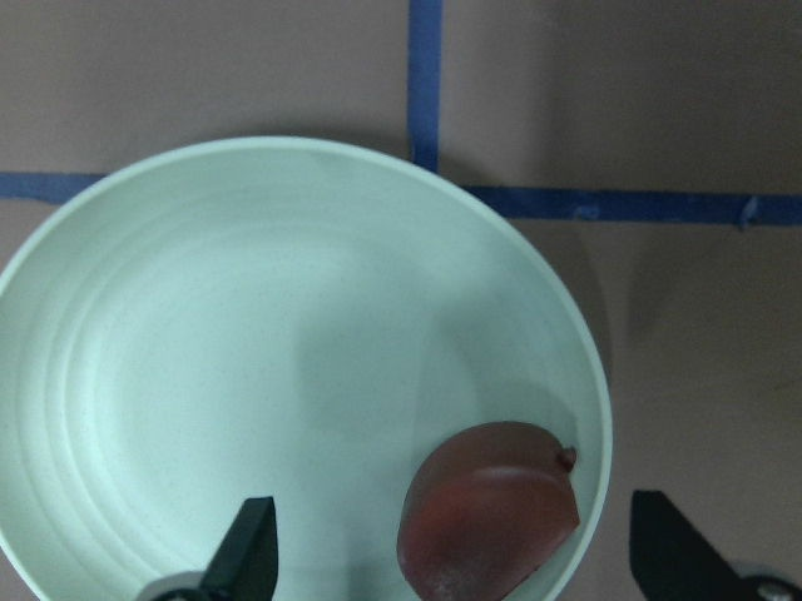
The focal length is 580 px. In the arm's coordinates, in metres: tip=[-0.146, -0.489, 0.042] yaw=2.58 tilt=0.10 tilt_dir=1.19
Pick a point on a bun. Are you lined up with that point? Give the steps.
Bun: at (491, 511)
Where the gripper would land: (445, 483)
Error right in the image ≈ 0.013 m
Error up in the image ≈ -0.006 m
Image right, in the arm's axes = (cos(yaw), sin(yaw)) = (cos(2.58), sin(2.58)) = (-0.846, 0.533)
Image up, in the arm's axes = (-sin(yaw), cos(yaw)) = (-0.533, -0.846)
Move = error right × image right + error up × image up = 0.013 × (-0.846, 0.533) + (-0.006) × (-0.533, -0.846) = (-0.008, 0.012) m
Target = tip + move = (-0.146, -0.489) + (-0.008, 0.012) = (-0.154, -0.477) m
Length of the move = √((-0.008)² + 0.012²) = 0.014 m
Lined up (within 0.02 m)? 0.014 < 0.02, so yes
